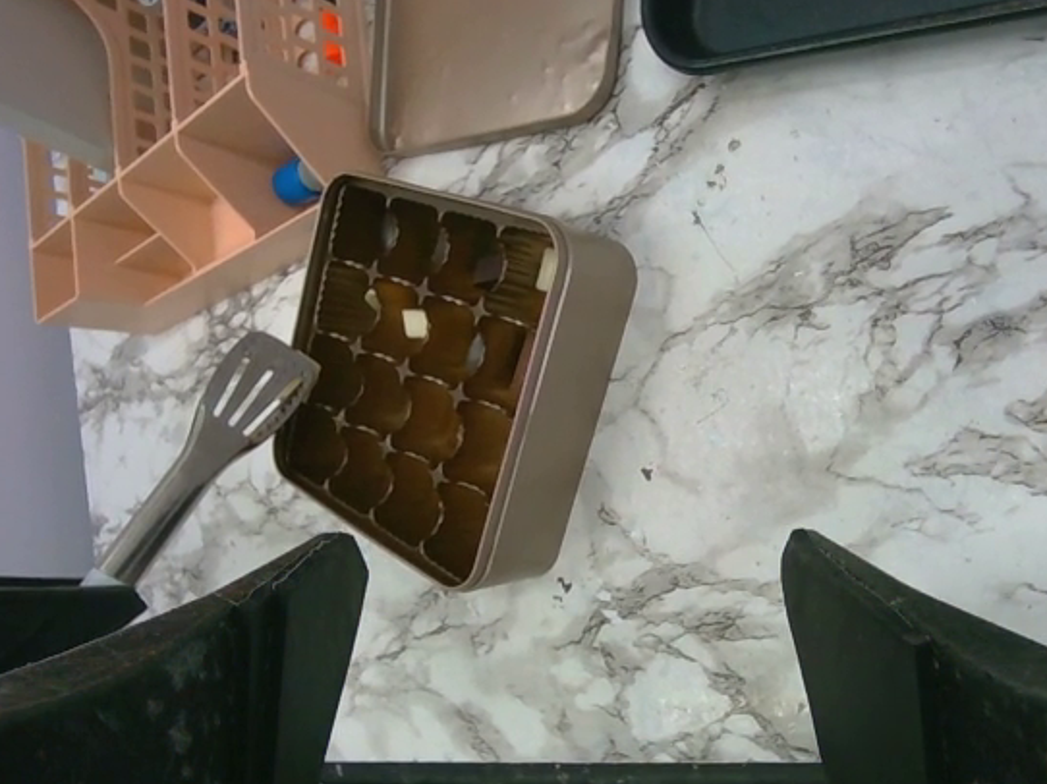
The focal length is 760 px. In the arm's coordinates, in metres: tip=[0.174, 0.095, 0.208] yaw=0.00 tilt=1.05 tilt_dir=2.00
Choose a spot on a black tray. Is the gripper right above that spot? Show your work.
Black tray: at (702, 26)
Going straight down, the gripper lands at: (873, 509)
Gap right in the image ≈ -0.068 m
Gap up in the image ≈ 0.223 m
Image right, in the arm's axes = (cos(yaw), sin(yaw)) = (cos(0.00), sin(0.00)) = (1.000, 0.000)
Image up, in the arm's axes = (-sin(yaw), cos(yaw)) = (0.000, 1.000)
Move = gap right × image right + gap up × image up = -0.068 × (1.000, 0.000) + 0.223 × (0.000, 1.000) = (-0.068, 0.223) m
Target = tip + move = (0.174, 0.095) + (-0.068, 0.223) = (0.106, 0.318) m
Length of the move = √((-0.068)² + 0.223²) = 0.233 m
Lined up (within 0.02 m)? 0.233 ≥ 0.02, so no
